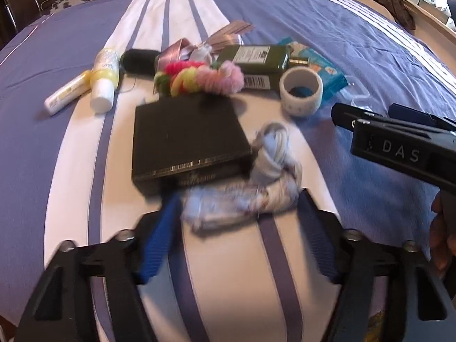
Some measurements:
Question: distance from camera to the crumpled pale-blue wrapper @ (239, 192)? Roughly is fine.
Answer: 11 centimeters

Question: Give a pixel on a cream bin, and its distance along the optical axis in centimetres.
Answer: This image doesn't seem to have a cream bin in it.

Question: Check whether the camera can see a black box.
Answer: yes

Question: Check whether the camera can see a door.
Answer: no

Question: Where in the image can you see a white tube?
Answer: (65, 92)

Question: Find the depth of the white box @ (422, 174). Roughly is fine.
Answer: The camera can't see the white box from here.

Question: Locate the yellow-white bottle with one point.
Answer: (105, 80)

